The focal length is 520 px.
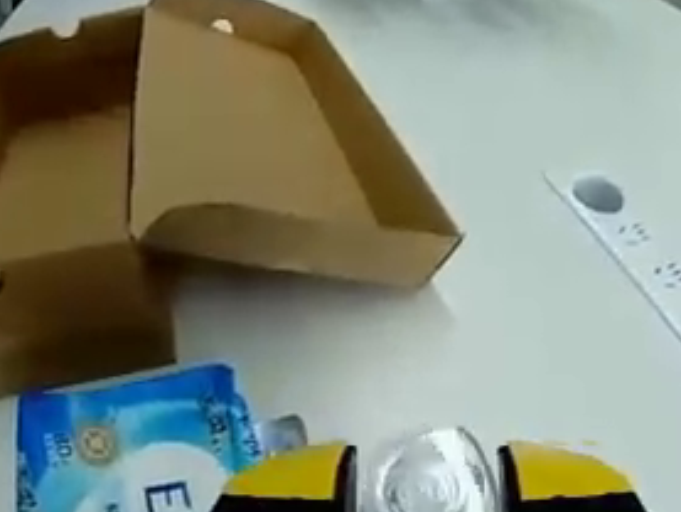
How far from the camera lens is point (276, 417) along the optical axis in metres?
0.241

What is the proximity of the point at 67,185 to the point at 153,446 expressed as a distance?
251 mm

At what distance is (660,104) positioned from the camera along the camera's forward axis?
18.22 inches

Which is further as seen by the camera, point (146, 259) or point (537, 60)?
point (537, 60)

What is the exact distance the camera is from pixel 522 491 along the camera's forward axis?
0.276ft

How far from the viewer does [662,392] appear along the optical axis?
237mm

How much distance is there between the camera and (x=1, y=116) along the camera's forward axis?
15.00 inches

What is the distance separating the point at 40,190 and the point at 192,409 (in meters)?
0.257

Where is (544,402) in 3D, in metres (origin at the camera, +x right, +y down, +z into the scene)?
(0.101, 0.076, 0.241)

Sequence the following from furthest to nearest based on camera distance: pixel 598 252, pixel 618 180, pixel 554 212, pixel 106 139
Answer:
1. pixel 106 139
2. pixel 618 180
3. pixel 554 212
4. pixel 598 252

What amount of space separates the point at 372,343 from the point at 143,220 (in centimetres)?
13.2

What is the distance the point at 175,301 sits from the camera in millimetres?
289

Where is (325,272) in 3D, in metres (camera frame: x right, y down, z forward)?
(-0.007, 0.007, 0.244)

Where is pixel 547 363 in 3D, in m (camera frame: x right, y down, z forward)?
(0.108, 0.059, 0.257)

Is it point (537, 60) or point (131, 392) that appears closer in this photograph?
point (131, 392)

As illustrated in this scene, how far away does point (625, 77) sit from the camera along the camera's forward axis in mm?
505

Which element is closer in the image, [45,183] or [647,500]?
[647,500]

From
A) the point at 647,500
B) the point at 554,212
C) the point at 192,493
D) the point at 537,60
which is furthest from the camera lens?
the point at 537,60

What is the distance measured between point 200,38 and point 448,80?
23.9cm

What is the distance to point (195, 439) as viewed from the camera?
191mm

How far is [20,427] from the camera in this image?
18.1 centimetres

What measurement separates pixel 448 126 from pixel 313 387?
0.260 metres

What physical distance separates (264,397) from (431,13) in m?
0.545
